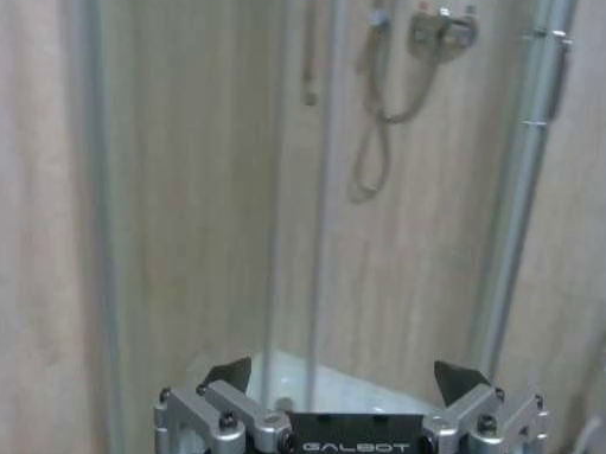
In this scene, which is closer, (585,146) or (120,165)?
(120,165)

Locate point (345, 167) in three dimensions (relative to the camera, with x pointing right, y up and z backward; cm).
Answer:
(16.7, 16.7, -146.4)

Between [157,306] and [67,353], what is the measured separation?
238mm

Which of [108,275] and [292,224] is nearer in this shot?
[108,275]

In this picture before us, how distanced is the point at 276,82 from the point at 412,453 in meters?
1.444

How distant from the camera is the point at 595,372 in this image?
4.006 feet

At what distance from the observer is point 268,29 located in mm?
1385

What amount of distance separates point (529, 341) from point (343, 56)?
40.32 inches

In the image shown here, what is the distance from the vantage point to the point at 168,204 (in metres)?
0.991

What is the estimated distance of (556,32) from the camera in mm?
822

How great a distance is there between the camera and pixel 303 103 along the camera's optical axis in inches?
58.20

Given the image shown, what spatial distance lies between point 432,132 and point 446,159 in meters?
0.087

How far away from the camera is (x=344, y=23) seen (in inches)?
54.07

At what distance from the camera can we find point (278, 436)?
139mm

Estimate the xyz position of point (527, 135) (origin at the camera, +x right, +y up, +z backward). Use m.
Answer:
(0.524, 0.160, -0.874)

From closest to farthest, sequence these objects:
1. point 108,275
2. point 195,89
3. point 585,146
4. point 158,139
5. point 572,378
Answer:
1. point 108,275
2. point 158,139
3. point 195,89
4. point 585,146
5. point 572,378

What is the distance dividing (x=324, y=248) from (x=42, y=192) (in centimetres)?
101.8

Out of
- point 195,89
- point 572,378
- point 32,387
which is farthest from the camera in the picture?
point 572,378

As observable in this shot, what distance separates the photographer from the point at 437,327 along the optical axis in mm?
1438

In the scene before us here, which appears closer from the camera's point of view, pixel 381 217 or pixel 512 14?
pixel 512 14

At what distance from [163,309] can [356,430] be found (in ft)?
3.151

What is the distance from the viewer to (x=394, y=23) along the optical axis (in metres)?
1.318

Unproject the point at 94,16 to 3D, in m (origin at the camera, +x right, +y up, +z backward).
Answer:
(-0.367, 0.279, -0.713)
